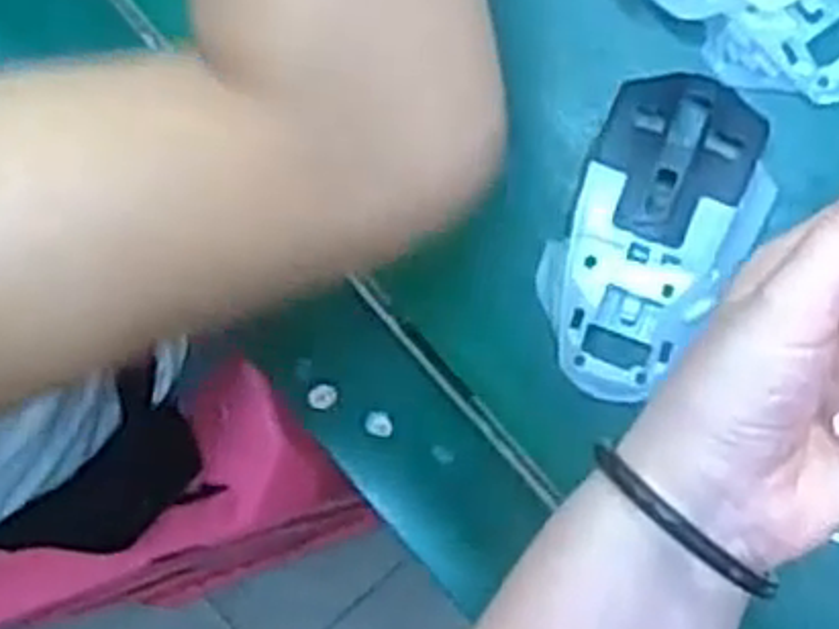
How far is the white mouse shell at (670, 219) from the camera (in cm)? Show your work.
Opposite edges: (728, 87), (582, 395)
Actual span: about 12.0 cm
Apparent span = sqrt((728 - 582)^2 + (395 - 87)^2) = 341 px
Focal length: about 1370 px
Distance from the camera = focal length * actual span / apparent span = 1370 * 12.0 / 341 = 48.2 cm
